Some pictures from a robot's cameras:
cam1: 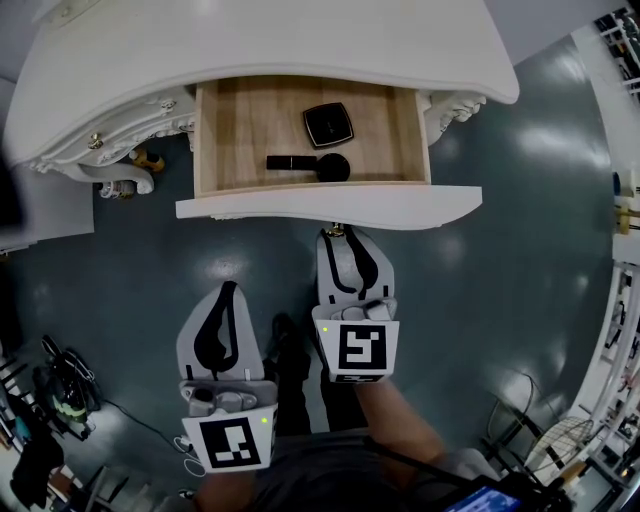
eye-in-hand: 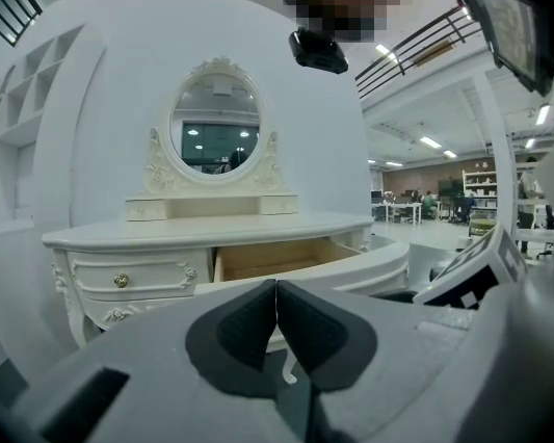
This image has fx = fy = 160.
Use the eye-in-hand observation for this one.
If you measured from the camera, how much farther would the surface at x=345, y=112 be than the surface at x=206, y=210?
about 277 mm
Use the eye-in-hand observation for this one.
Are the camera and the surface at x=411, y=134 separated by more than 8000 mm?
no
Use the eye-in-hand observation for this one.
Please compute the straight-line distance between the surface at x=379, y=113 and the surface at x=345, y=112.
about 2697 mm
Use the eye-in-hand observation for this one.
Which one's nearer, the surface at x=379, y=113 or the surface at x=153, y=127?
the surface at x=153, y=127
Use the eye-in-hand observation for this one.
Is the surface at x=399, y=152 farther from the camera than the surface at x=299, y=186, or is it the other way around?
the surface at x=399, y=152
